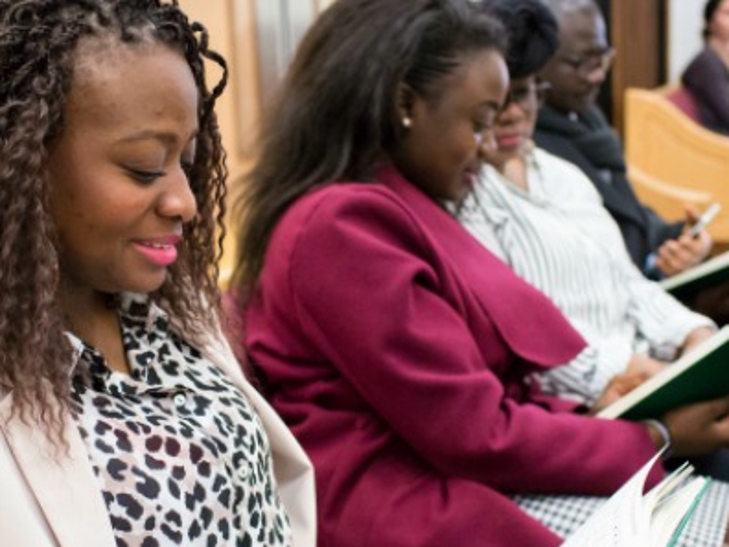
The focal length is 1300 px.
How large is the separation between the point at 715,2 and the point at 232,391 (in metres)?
6.70

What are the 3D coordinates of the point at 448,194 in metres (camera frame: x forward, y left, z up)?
(1.98, -0.13, 0.12)

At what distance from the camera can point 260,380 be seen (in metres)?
1.84

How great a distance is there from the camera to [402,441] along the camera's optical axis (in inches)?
69.9

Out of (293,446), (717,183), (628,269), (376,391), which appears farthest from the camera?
(717,183)

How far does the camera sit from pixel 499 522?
1.69m

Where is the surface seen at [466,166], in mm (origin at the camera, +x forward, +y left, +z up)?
(1955, -152, 159)

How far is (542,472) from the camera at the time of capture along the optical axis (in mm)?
1779

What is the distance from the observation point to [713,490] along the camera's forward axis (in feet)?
6.58

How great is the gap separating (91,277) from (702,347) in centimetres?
95

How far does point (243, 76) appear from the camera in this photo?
14.6 feet

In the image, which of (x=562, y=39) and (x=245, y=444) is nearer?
(x=245, y=444)

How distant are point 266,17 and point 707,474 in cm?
279

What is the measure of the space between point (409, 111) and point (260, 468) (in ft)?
2.69

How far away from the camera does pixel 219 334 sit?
1339 mm

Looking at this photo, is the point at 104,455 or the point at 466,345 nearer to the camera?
the point at 104,455

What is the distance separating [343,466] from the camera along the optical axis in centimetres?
175

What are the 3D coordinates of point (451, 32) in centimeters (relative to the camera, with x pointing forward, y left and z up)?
(191, -13, 35)

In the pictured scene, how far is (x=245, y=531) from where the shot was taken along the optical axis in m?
1.17

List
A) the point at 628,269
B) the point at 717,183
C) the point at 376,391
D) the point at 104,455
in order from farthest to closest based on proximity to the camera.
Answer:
the point at 717,183
the point at 628,269
the point at 376,391
the point at 104,455

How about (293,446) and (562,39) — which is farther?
(562,39)

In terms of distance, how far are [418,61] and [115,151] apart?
2.94 feet

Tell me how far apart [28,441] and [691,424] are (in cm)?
119
